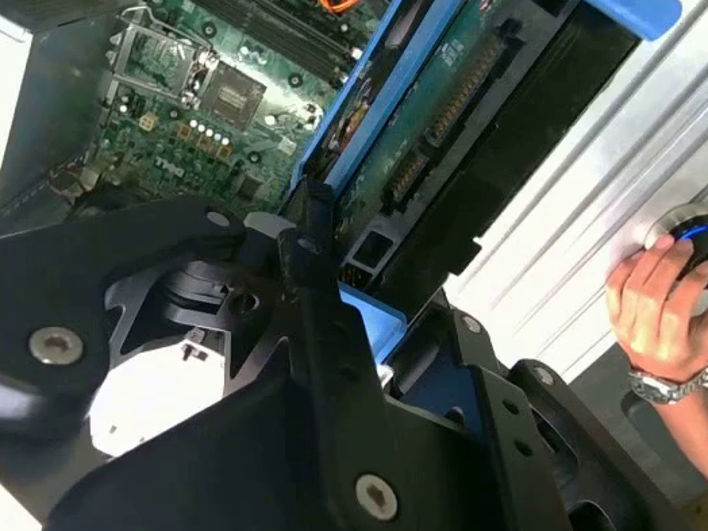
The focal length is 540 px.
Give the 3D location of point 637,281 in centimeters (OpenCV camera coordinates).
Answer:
(25.0, 1.4, 48.4)

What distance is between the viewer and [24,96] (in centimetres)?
29.9

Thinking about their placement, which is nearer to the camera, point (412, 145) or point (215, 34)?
point (412, 145)

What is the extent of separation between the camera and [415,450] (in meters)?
0.086

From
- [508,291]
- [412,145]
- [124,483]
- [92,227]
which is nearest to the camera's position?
[124,483]

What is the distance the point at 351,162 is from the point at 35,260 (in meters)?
0.093

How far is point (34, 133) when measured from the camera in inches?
13.29

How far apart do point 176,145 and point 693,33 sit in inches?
16.41

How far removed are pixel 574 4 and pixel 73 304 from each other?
102mm

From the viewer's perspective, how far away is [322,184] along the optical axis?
6.27 inches

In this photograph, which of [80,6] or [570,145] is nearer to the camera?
[80,6]

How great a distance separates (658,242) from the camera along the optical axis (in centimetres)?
47.9

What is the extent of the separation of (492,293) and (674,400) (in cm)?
21.4

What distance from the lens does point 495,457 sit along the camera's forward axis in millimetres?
86

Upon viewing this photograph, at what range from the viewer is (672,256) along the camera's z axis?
0.468m

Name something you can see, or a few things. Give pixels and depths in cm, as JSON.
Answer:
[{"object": "black knob", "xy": [707, 243], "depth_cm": 45.9}]

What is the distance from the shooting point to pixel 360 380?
0.276ft

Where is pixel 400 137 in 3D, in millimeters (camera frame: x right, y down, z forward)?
(11, -31, 131)
